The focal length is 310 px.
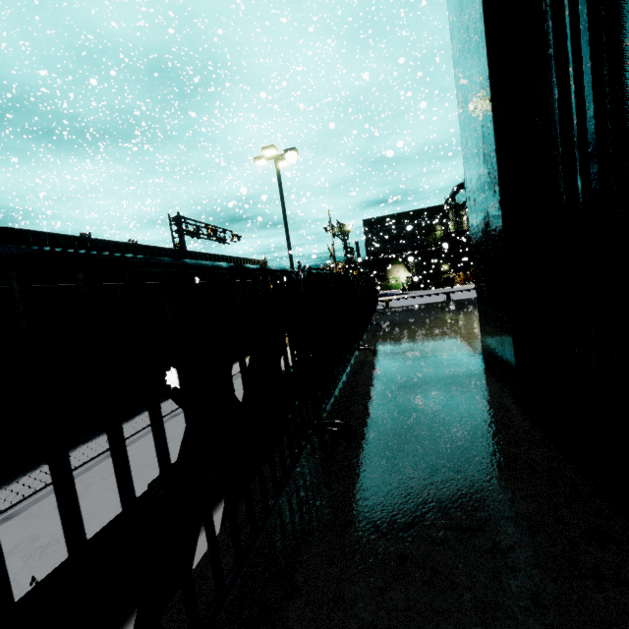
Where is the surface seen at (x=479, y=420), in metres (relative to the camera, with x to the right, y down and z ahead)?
(0.93, 0.60, 1.78)

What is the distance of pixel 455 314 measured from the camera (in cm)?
612

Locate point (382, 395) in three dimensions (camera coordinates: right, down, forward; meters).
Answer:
(0.51, 0.61, 2.37)

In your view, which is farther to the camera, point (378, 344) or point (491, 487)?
point (378, 344)

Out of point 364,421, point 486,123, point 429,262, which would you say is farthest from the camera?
point 429,262

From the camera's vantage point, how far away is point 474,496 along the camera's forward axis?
47.0 inches

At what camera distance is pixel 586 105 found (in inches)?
60.7

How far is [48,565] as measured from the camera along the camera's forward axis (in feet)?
10.7

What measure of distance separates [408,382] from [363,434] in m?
0.92

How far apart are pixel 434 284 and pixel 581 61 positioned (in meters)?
46.8

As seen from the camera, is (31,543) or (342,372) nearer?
(342,372)

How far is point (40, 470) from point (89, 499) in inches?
40.1

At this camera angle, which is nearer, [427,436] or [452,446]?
[452,446]

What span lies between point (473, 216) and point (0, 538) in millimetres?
6416

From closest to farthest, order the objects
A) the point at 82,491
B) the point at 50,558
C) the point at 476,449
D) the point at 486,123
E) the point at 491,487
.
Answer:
the point at 491,487, the point at 476,449, the point at 486,123, the point at 50,558, the point at 82,491

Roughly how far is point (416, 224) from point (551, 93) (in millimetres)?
65465

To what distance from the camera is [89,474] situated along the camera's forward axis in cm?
511

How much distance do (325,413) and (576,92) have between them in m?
2.24

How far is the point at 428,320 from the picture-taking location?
572cm

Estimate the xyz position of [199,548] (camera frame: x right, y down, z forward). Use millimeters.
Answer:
(-1173, 2382, 3195)

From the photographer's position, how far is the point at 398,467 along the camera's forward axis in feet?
4.75

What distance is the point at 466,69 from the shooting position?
8.20 feet

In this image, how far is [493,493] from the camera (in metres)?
1.19
